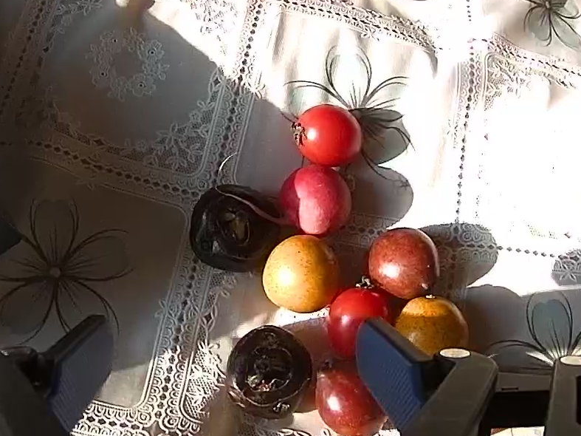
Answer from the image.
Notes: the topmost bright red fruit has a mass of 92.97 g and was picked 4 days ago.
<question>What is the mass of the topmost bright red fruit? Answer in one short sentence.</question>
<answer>The topmost bright red fruit has a mass of 92.97 g.</answer>
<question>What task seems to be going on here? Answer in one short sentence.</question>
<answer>A gripper seems to be about to pick up or sort round fruits.</answer>
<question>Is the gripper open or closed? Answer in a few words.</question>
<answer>The gripper is open.</answer>
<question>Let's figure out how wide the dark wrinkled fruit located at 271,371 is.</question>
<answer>1.5 inches.</answer>
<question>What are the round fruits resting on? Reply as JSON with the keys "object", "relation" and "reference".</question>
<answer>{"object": "round fruits", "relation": "on", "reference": "patterned tablecloth"}</answer>
